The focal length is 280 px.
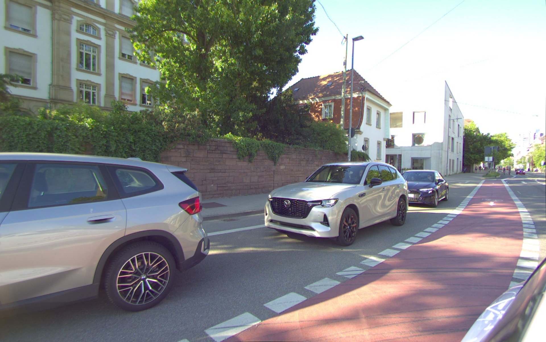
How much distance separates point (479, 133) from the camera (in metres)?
65.1

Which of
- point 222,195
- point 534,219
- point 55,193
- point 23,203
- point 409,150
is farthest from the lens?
point 409,150

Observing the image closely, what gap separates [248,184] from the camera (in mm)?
13188

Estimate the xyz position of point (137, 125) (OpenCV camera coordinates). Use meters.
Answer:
(-4.38, -1.34, 9.40)

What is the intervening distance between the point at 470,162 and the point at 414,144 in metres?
35.5

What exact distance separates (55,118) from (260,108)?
11443 mm

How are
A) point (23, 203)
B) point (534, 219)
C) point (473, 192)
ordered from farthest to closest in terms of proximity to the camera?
1. point (473, 192)
2. point (534, 219)
3. point (23, 203)

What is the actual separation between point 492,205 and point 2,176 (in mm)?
13900

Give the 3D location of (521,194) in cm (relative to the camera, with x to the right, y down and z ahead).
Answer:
(1361, 140, 1526)

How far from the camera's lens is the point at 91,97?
95.0ft

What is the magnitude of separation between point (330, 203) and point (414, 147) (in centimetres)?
4380

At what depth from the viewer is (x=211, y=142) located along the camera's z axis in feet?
37.9

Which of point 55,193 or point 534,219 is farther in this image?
point 534,219

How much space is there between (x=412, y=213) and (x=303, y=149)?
820 centimetres

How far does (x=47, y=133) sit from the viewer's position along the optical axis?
26.5ft

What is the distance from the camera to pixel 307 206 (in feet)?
17.8

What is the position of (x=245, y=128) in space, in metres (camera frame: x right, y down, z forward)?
(-1.48, -2.32, 17.33)

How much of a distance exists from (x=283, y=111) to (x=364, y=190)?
1311 cm

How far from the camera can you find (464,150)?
206 feet

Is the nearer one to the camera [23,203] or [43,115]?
[23,203]

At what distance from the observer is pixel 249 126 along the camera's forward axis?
1603 cm

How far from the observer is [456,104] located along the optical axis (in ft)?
163

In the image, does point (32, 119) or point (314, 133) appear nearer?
point (32, 119)
